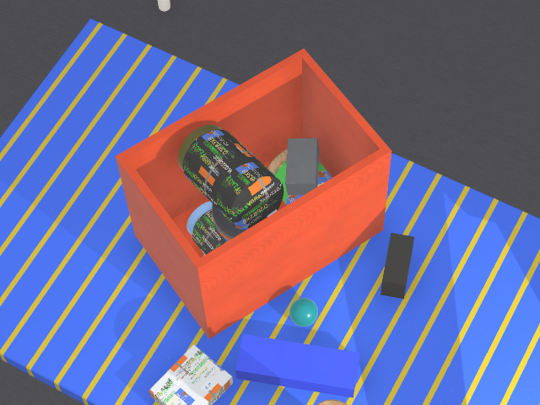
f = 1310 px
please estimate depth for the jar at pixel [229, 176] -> 1.67m
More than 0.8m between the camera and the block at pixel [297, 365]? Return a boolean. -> true
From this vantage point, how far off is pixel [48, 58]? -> 2.97m
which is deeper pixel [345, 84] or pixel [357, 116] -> pixel [345, 84]
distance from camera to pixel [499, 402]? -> 1.76m
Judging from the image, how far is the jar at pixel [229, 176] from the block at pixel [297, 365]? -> 0.28m
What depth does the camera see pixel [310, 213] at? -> 1.70m
